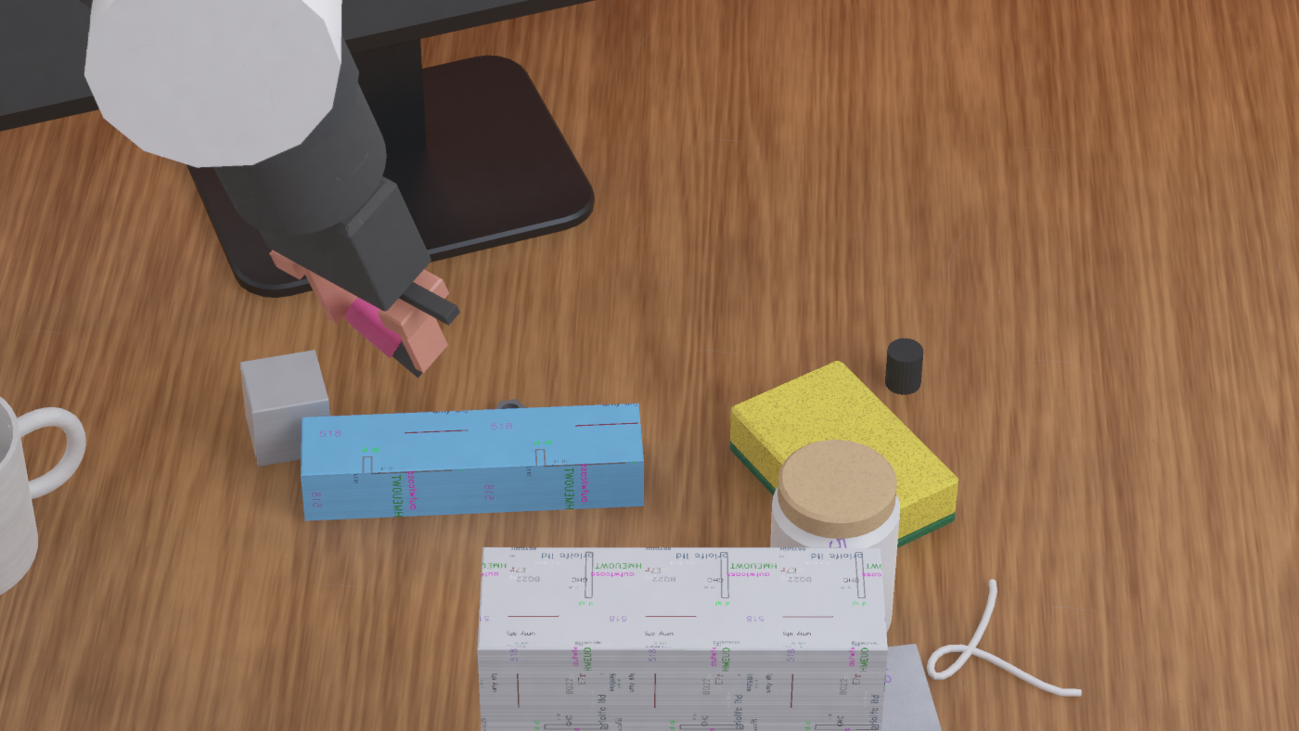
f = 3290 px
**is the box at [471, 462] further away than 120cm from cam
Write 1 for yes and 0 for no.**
1

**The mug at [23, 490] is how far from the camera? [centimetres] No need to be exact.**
171cm

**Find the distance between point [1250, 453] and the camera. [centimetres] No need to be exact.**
181cm

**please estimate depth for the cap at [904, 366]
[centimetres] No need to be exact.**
183cm

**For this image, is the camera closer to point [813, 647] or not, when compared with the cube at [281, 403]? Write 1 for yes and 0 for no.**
1

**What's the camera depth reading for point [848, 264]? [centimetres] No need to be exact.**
192cm

